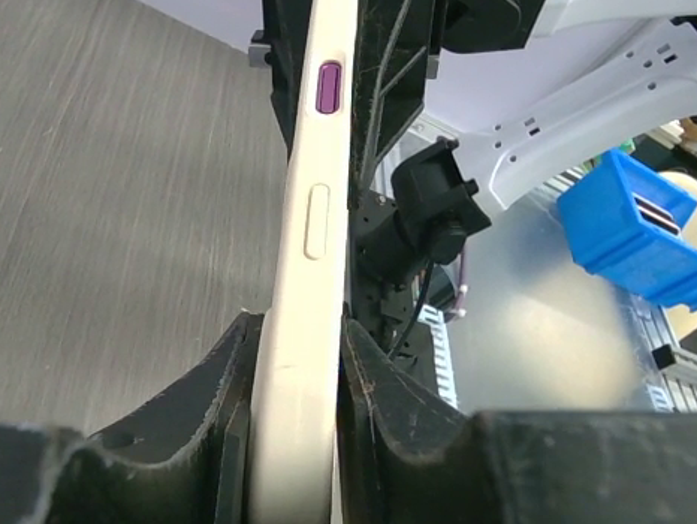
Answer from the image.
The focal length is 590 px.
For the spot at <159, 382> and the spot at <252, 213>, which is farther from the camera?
The spot at <252, 213>
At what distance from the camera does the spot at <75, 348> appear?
39.3cm
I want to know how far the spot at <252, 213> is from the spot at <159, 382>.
19.9cm
